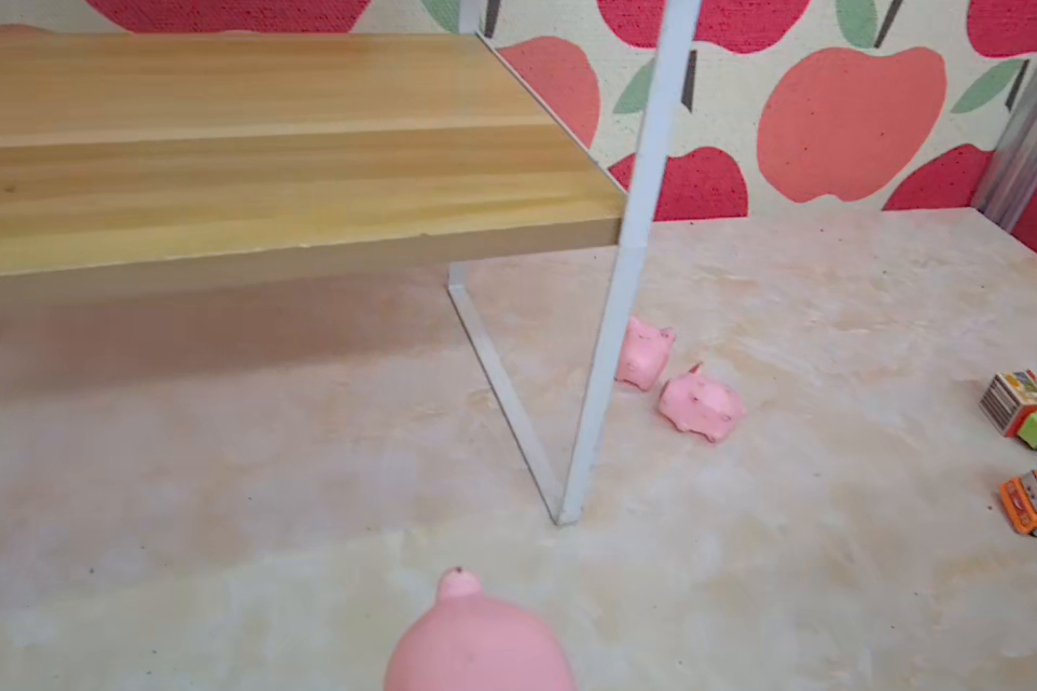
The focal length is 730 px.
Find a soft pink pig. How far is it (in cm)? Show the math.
Position in the image: (694, 404)
Edge pixels: (670, 381), (732, 430)
Size in the image = sqrt((732 - 670)^2 + (430 - 381)^2) = 79 px
True size: about 4.4 cm
Distance from the camera = focal length * true size / size in the image = 730 * 4.4 / 79 = 40.7 cm
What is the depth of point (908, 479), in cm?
41.9
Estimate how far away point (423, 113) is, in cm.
31.1
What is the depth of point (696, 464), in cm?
41.1
